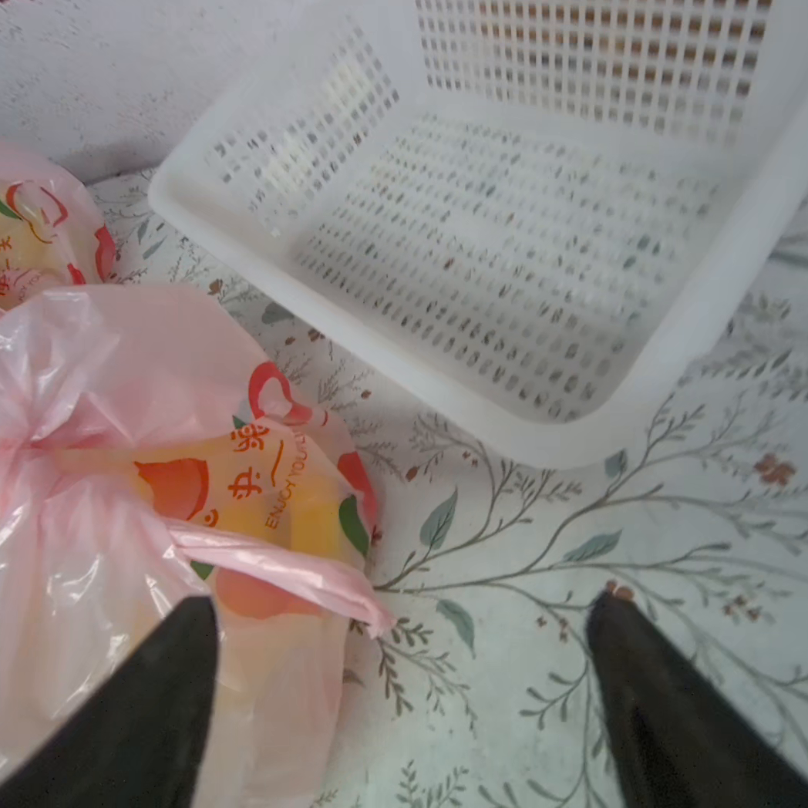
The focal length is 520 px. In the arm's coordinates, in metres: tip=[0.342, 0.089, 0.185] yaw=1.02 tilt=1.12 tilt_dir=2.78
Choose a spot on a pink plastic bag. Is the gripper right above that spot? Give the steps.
Pink plastic bag: at (49, 568)
Going straight down, the gripper lands at: (549, 693)
Offset right in the picture ≈ -0.164 m
Offset up in the picture ≈ 0.033 m
Picture right, in the arm's axes = (cos(yaw), sin(yaw)) = (cos(1.02), sin(1.02)) = (0.523, 0.852)
Picture up, in the arm's axes = (-sin(yaw), cos(yaw)) = (-0.852, 0.523)
Move = offset right × picture right + offset up × picture up = -0.164 × (0.523, 0.852) + 0.033 × (-0.852, 0.523) = (-0.114, -0.122) m
Goal = tip + move = (0.342, 0.089) + (-0.114, -0.122) = (0.228, -0.033) m
Distance to move = √((-0.114)² + (-0.122)²) = 0.167 m
Lined up (within 0.02 m)? 0.167 ≥ 0.02, so no
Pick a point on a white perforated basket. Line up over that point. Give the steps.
White perforated basket: at (502, 170)
Going straight down, the gripper lands at: (549, 693)
Offset right in the picture ≈ 0.014 m, after correcting for the viewing angle (in raw pixels, the point is left of the landing spot)
Offset up in the picture ≈ 0.309 m
Picture right, in the arm's axes = (cos(yaw), sin(yaw)) = (cos(1.02), sin(1.02)) = (0.523, 0.852)
Picture up, in the arm's axes = (-sin(yaw), cos(yaw)) = (-0.852, 0.523)
Move = offset right × picture right + offset up × picture up = 0.014 × (0.523, 0.852) + 0.309 × (-0.852, 0.523) = (-0.256, 0.174) m
Goal = tip + move = (0.342, 0.089) + (-0.256, 0.174) = (0.086, 0.263) m
Distance to move = √((-0.256)² + 0.174²) = 0.310 m
Lined up before moving (within 0.02 m)? 0.310 ≥ 0.02, so no
